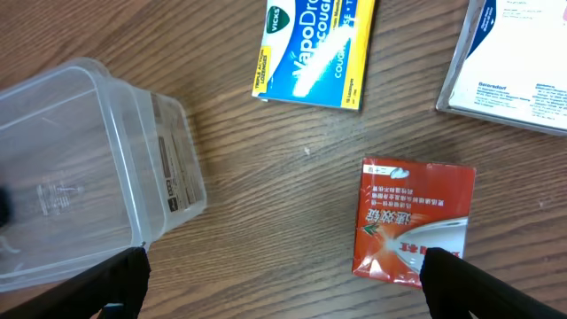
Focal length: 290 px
object width the box at pixel (416, 194): 6.9 cm
viewer distance to the box at pixel (416, 194): 19.4 cm
the container at pixel (101, 178) range from camera: 30.3 cm
3D dist the container at pixel (101, 178) to the box at pixel (416, 194): 30.2 cm
